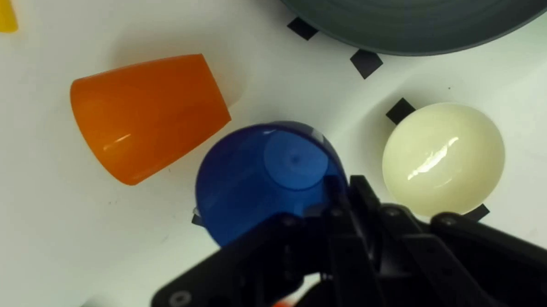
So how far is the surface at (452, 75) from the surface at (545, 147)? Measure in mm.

They're about 95 mm apart.

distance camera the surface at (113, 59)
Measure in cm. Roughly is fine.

The camera is 26 cm from the surface at (113, 59).

